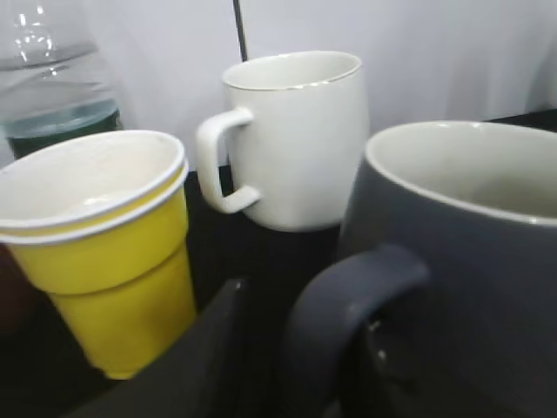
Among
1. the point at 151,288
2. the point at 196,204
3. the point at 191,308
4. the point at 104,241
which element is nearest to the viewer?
the point at 104,241

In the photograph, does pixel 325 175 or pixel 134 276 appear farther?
pixel 325 175

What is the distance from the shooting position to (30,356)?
191mm

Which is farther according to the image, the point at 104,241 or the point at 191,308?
the point at 191,308

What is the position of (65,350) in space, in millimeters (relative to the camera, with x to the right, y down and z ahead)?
(-94, 69, 191)

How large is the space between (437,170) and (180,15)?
0.214m

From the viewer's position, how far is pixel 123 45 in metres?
0.293

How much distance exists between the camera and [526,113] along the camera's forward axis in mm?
365

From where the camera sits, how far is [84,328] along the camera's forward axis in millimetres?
162

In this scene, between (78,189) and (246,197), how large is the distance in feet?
0.291

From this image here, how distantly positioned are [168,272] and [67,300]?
35 millimetres

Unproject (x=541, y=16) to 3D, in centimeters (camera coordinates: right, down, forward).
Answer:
(20.1, -13.6, 33.0)

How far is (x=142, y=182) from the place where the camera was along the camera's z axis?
0.630ft

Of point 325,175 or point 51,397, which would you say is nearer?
point 51,397

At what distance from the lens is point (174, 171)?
0.152 metres

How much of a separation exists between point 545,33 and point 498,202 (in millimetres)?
264

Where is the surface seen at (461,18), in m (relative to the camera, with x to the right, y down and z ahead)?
(0.136, -0.131, 0.322)

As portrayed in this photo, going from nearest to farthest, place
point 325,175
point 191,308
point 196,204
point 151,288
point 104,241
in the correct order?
1. point 104,241
2. point 151,288
3. point 191,308
4. point 325,175
5. point 196,204

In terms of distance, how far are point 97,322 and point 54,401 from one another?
0.041 m

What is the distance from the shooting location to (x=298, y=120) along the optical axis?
22.3 centimetres

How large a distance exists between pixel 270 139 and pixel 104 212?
0.369ft

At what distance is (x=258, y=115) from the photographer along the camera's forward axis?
8.86 inches

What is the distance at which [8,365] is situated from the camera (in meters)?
0.188
